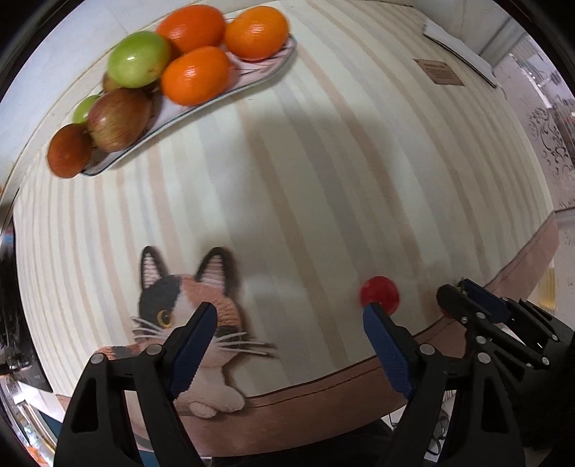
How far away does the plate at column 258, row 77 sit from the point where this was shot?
15.6 centimeters or so.
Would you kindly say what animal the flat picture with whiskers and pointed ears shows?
It shows a cat.
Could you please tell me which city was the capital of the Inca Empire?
Cusco
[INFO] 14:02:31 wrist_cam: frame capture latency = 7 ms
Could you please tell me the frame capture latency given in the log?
7 ms
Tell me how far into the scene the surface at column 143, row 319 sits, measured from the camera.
The depth is 16.1 centimeters.
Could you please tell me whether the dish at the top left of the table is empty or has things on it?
It has several round items on it.
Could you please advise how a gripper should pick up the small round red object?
Gently, with a light, centred grip.
